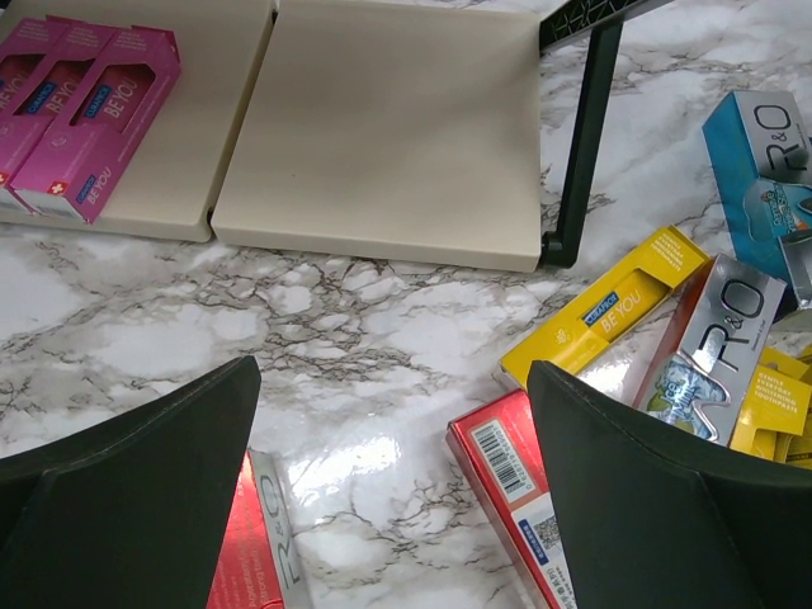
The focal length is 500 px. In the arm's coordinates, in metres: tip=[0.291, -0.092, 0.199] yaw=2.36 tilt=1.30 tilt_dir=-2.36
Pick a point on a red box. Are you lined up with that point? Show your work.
Red box: at (491, 440)
Going straight down, the gripper lands at: (394, 458)
Offset right in the image ≈ 0.056 m
Offset up in the image ≈ 0.003 m
Image right, in the arm's axes = (cos(yaw), sin(yaw)) = (cos(2.36), sin(2.36)) = (-0.710, 0.704)
Image up, in the arm's axes = (-sin(yaw), cos(yaw)) = (-0.704, -0.710)
Move = offset right × image right + offset up × image up = 0.056 × (-0.710, 0.704) + 0.003 × (-0.704, -0.710) = (-0.042, 0.037) m
New position = tip + move = (0.291, -0.092) + (-0.042, 0.037) = (0.249, -0.055) m
Length of the move = √((-0.042)² + 0.037²) = 0.056 m
Lined up (within 0.02 m)? 0.056 ≥ 0.02, so no
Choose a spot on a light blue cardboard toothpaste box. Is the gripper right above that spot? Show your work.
Light blue cardboard toothpaste box: at (756, 138)
Going straight down, the gripper lands at: (394, 458)
Offset right in the image ≈ 0.267 m
Offset up in the image ≈ 0.220 m
Image right, in the arm's axes = (cos(yaw), sin(yaw)) = (cos(2.36), sin(2.36)) = (-0.710, 0.704)
Image up, in the arm's axes = (-sin(yaw), cos(yaw)) = (-0.704, -0.710)
Move = offset right × image right + offset up × image up = 0.267 × (-0.710, 0.704) + 0.220 × (-0.704, -0.710) = (-0.344, 0.032) m
New position = tip + move = (0.291, -0.092) + (-0.344, 0.032) = (-0.053, -0.060) m
Length of the move = √((-0.344)² + 0.032²) = 0.345 m
Lined up (within 0.02 m)? 0.345 ≥ 0.02, so no
